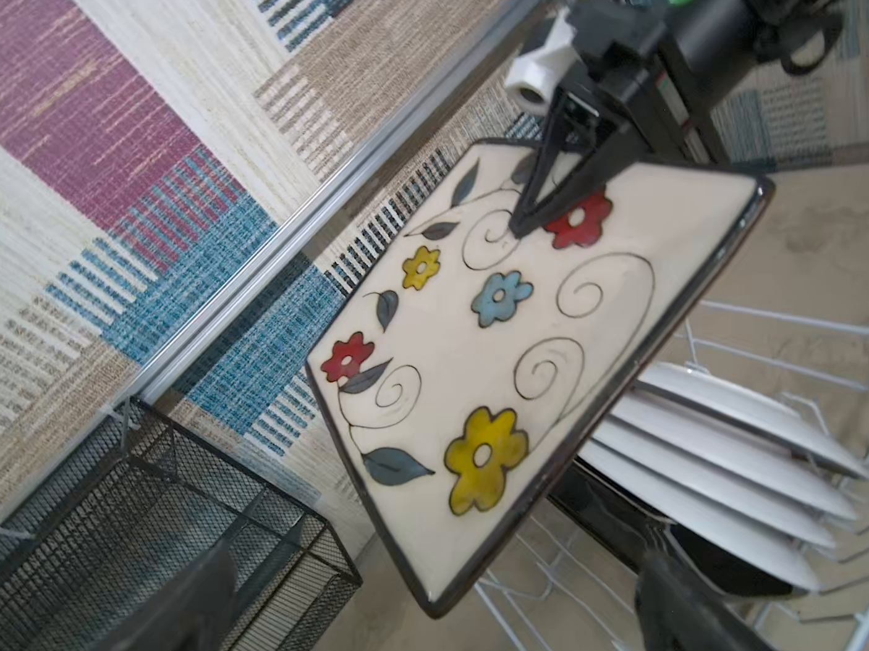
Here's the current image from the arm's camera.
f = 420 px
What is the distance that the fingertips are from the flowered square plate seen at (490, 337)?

approximately 13.8 cm

